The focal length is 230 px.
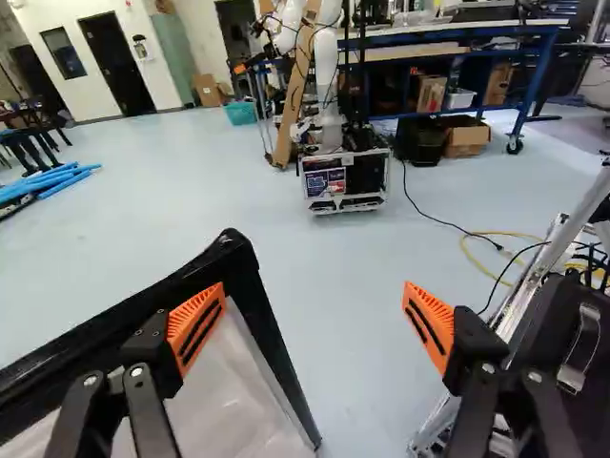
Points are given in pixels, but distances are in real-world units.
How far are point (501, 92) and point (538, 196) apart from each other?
1.103m

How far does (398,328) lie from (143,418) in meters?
1.000

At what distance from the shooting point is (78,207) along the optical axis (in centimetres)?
210.4

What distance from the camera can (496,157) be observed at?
84.82 inches

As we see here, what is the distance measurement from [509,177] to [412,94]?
3.663ft

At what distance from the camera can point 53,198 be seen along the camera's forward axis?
233.4cm

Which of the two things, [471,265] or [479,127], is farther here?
[479,127]

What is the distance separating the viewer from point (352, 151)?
138.9 centimetres

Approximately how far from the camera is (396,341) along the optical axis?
0.903 meters

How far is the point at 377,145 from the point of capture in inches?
55.89

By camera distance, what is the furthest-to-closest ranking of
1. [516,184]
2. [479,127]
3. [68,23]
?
[68,23] → [479,127] → [516,184]

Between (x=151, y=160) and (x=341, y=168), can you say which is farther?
(x=151, y=160)

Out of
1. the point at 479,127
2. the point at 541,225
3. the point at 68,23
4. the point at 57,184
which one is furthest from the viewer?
the point at 68,23

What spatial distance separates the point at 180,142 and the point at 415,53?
3360 millimetres

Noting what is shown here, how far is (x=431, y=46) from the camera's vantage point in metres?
1.776

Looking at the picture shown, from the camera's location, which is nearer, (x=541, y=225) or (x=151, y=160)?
(x=541, y=225)

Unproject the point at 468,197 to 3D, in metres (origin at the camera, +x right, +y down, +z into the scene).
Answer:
(1.140, -0.305, 1.680)

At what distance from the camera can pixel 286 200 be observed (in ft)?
6.088

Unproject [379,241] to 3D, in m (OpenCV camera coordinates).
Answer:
(0.394, 0.018, 1.379)

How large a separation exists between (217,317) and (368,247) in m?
1.239

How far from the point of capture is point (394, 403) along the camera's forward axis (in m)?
0.744

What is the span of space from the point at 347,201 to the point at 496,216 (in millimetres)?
979

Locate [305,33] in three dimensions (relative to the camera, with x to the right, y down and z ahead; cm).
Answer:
(-5.5, -121.6, 132.8)
